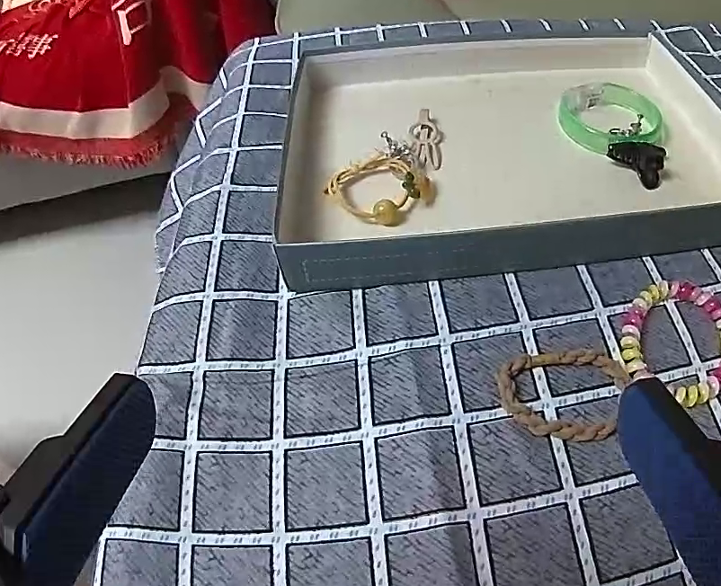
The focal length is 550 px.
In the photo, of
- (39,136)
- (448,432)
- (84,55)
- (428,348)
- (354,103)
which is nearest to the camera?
(448,432)

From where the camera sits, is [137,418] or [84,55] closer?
[137,418]

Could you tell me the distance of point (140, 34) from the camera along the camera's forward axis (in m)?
0.759

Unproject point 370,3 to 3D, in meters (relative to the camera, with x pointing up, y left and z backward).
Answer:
(0.394, -0.012, -0.684)

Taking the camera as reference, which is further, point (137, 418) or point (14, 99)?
point (14, 99)

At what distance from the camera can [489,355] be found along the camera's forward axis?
251 millimetres

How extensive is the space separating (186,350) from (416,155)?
183 mm

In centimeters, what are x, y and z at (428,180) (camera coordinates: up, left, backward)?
(6.5, -3.9, -31.4)

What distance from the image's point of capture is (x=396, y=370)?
252 millimetres

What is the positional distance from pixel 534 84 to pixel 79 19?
2.830ft

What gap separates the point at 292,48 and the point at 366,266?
28.8cm

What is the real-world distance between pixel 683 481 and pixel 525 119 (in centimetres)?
32.3

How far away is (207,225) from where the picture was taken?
320mm

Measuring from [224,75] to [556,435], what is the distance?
422 mm

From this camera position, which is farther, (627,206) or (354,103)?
(354,103)

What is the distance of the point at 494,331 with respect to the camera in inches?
10.15

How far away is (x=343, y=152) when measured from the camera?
35.8 cm

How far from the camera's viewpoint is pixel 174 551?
0.206m

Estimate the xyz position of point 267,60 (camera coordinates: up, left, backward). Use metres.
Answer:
(0.201, 0.083, -0.450)

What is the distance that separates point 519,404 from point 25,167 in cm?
106.8

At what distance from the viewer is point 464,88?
39.3cm

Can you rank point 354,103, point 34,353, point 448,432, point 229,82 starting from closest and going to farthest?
point 448,432
point 354,103
point 229,82
point 34,353

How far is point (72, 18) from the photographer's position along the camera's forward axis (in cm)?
84.6
